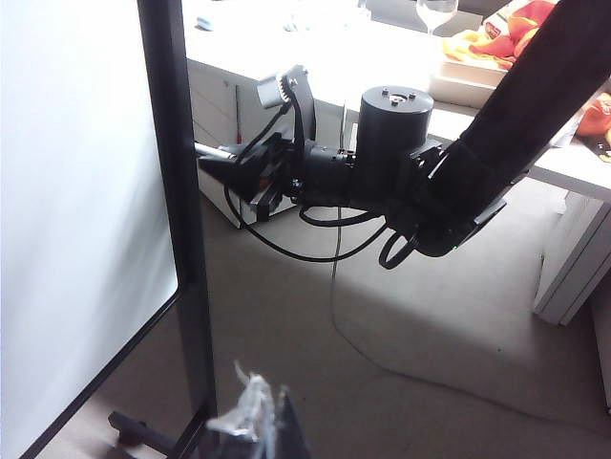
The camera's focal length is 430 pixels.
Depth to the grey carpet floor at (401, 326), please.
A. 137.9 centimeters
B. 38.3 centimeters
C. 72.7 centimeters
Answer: A.
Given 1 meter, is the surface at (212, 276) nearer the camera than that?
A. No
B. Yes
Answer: A.
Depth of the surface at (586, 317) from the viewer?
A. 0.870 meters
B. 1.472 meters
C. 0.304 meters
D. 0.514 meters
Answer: B.
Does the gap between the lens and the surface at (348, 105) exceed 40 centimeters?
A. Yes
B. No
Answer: A.
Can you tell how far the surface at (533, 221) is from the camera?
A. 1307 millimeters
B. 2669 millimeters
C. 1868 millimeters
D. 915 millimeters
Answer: C.
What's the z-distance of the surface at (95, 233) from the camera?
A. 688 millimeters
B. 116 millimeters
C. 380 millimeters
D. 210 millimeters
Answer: C.
